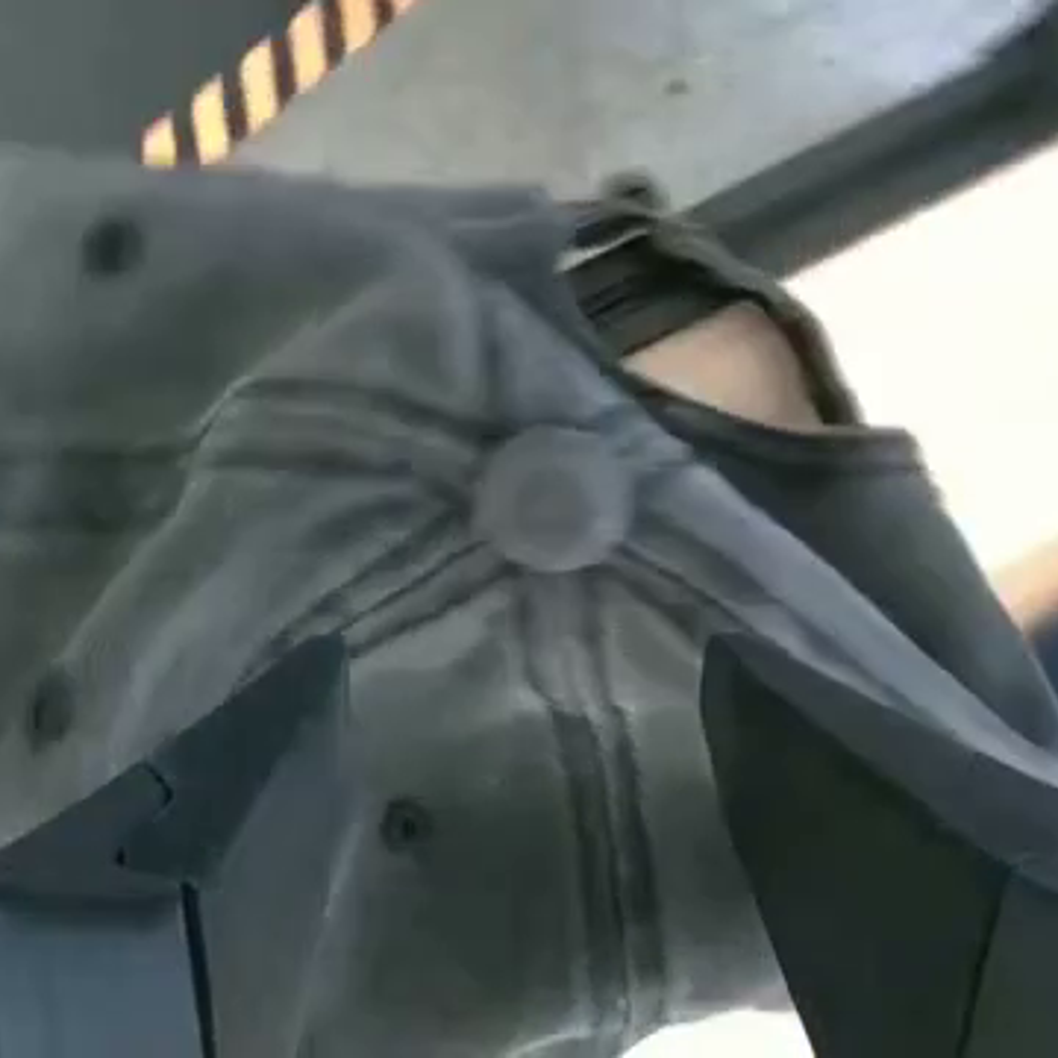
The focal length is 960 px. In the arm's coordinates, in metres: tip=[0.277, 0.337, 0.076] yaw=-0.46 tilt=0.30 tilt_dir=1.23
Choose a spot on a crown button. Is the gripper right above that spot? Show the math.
Crown button: pixel (551, 501)
Where the gripper would land: (544, 669)
Error right in the picture: about 0.001 m
Error up in the picture: about 0.021 m
Picture right, in the arm's axes = (cos(yaw), sin(yaw)) = (cos(-0.46), sin(-0.46)) = (0.896, -0.444)
Picture up, in the arm's axes = (-sin(yaw), cos(yaw)) = (0.444, 0.896)
Move = error right * picture right + error up * picture up = 0.001 * (0.896, -0.444) + 0.021 * (0.444, 0.896) = (0.010, 0.018) m
Target = tip + move = (0.277, 0.337) + (0.010, 0.018) = (0.287, 0.355) m
Length of the move = sqrt(0.010^2 + 0.018^2) = 0.021 m
Lined up (within 0.02 m)? 0.021 >= 0.02, so no
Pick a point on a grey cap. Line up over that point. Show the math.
Grey cap: pixel (518, 383)
Where the gripper would land: (544, 669)
Error right in the picture: about -0.004 m
Error up in the picture: about 0.038 m
Picture right, in the arm's axes = (cos(yaw), sin(yaw)) = (cos(-0.46), sin(-0.46)) = (0.896, -0.444)
Picture up, in the arm's axes = (-sin(yaw), cos(yaw)) = (0.444, 0.896)
Move = error right * picture right + error up * picture up = -0.004 * (0.896, -0.444) + 0.038 * (0.444, 0.896) = (0.013, 0.036) m
Target = tip + move = (0.277, 0.337) + (0.013, 0.036) = (0.290, 0.373) m
Length of the move = sqrt(0.013^2 + 0.036^2) = 0.038 m
Lined up before the move (within 0.02 m)? 0.038 >= 0.02, so no
